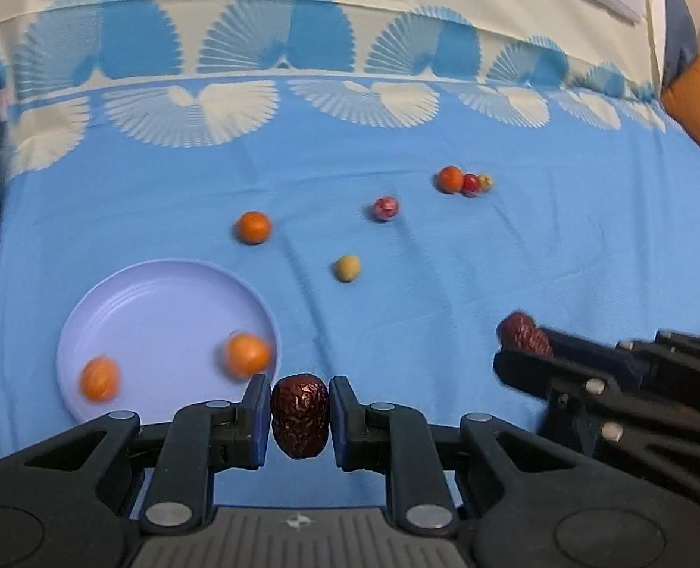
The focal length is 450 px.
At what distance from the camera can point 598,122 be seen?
2.925 feet

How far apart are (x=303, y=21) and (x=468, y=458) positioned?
736 mm

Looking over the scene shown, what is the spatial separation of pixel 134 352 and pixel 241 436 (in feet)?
1.049

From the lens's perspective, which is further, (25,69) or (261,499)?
(25,69)

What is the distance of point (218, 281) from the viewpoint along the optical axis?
16.43 inches

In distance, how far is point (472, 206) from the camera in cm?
59.8

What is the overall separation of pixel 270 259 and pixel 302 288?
2.04 inches

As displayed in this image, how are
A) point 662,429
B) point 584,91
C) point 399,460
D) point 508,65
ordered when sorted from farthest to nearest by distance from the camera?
1. point 584,91
2. point 508,65
3. point 662,429
4. point 399,460

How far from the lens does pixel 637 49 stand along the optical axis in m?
0.978

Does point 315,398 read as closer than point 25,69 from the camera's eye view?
Yes

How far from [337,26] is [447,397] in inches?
24.53

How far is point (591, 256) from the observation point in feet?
1.929

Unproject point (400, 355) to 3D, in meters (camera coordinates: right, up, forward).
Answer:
(0.050, -0.070, 0.426)

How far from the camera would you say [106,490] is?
0.064 metres

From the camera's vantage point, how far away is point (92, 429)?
0.080 metres

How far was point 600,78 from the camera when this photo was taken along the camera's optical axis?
97.8cm

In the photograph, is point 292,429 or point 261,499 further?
point 261,499

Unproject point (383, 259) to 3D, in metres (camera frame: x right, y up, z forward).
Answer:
(0.038, 0.028, 0.502)

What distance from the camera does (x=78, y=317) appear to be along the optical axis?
353mm

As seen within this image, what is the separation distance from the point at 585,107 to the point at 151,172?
989 millimetres

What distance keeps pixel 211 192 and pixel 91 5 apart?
35.5 centimetres

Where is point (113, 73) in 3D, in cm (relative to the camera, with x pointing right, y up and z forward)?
(-35.4, 32.5, 54.9)

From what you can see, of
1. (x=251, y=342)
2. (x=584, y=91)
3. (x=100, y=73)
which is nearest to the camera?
(x=251, y=342)
